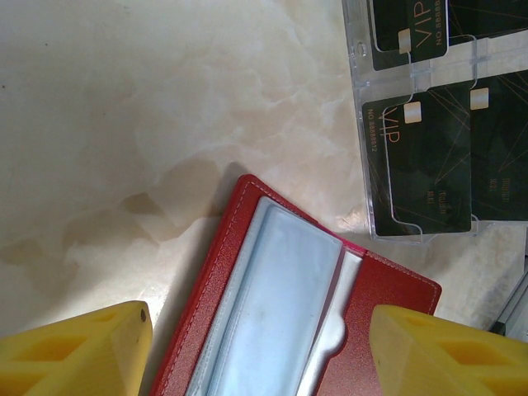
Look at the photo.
Do you need to move left to be aligned with the red card holder @ (384,282)? -> No
What advance is still needed to bring the fingertips level with the red card holder @ (384,282)? Roughly is fine. -> 0.08 metres
Shift the hand to face the black VIP-lettered card @ (499,96): how much over and up or down? Roughly is fine. -> Right 0.13 metres; up 0.05 metres
Approach-axis distance from fingertips to the black VIP-lettered card @ (499,96), please. Roughly is fine. -> 0.11 metres
